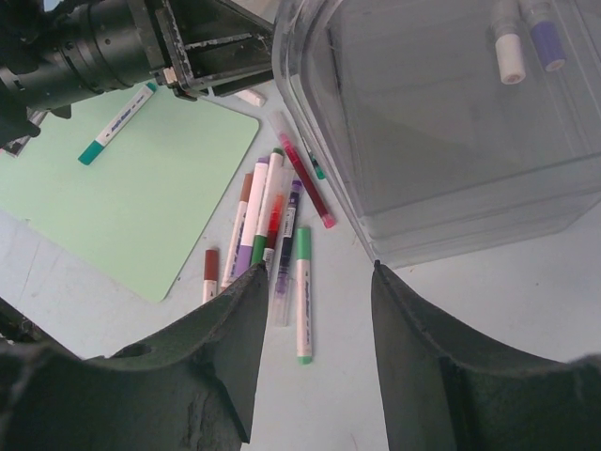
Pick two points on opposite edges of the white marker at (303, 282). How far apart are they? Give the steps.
Physical span ≈ 12.3 cm
Edge pixels: (303, 227), (304, 364)
Span in pixels = √((304 − 303)² + (364 − 227)²) = 137 px
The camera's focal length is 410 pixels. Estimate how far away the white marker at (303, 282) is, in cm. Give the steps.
Depth = focal length × physical span / span in pixels = 410 × 12.3 / 137 = 36.8 cm
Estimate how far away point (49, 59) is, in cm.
26.5
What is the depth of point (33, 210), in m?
0.468
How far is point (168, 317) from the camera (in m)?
0.398
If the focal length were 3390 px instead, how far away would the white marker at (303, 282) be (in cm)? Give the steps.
Depth = focal length × physical span / span in pixels = 3390 × 12.3 / 137 = 304.4 cm
